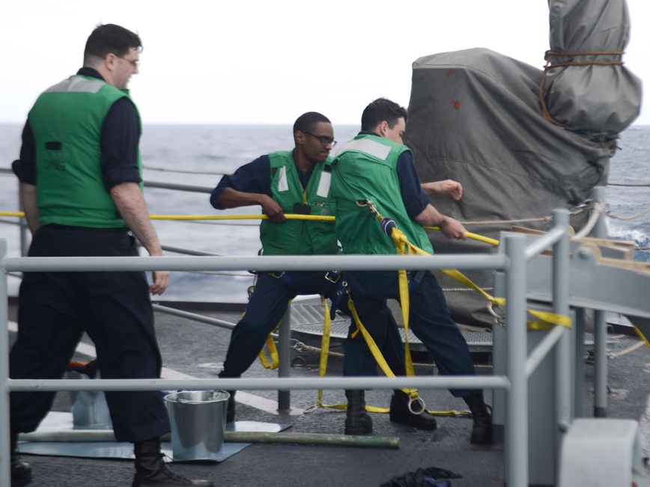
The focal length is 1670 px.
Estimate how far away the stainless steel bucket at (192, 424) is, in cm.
757.8
